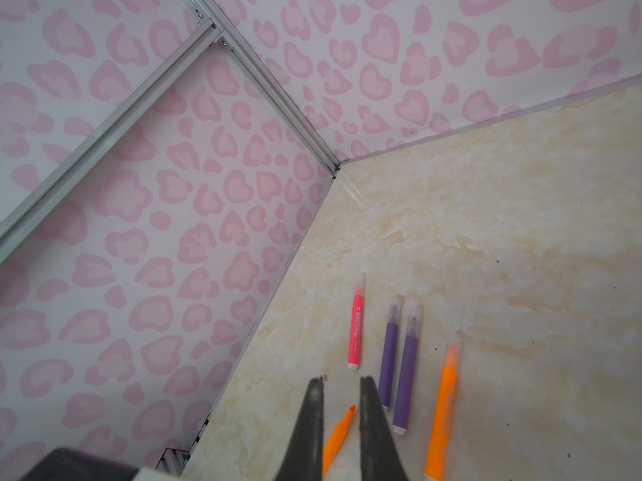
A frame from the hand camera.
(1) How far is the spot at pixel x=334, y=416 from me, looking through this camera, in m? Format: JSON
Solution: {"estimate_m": 0.352}
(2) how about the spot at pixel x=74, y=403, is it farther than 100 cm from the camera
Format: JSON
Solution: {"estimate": false}
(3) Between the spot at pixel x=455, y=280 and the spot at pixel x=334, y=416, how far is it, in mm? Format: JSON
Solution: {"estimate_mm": 230}
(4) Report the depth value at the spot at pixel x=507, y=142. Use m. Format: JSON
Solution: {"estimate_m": 0.400}
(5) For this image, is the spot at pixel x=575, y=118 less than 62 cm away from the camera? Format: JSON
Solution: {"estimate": true}
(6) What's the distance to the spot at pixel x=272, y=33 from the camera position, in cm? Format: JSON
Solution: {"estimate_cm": 56.4}
